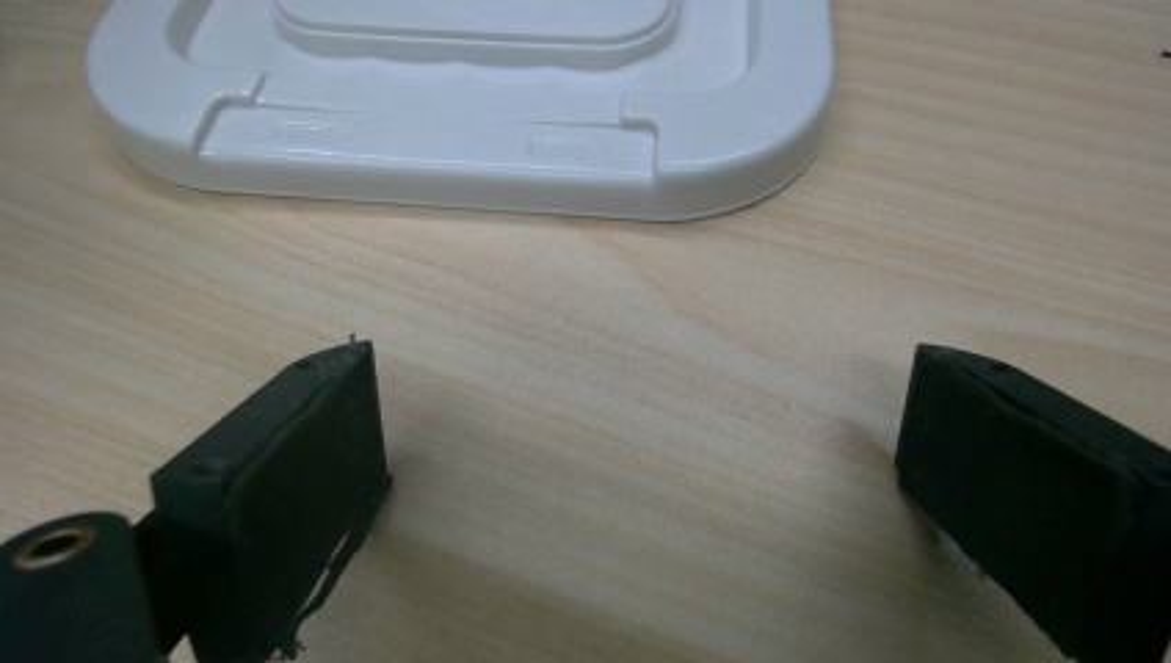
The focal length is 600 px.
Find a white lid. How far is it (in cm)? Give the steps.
Position in the image: (631, 109)
Edge pixels: (106, 110), (824, 110)
Apparent span = 824 − 106 = 718 px
Real span ≈ 14.8 cm
Depth = focal length × real span / apparent span = 600 × 14.8 / 718 = 12.4 cm
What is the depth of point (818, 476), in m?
0.10
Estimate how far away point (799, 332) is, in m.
0.11
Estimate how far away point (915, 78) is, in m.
0.14
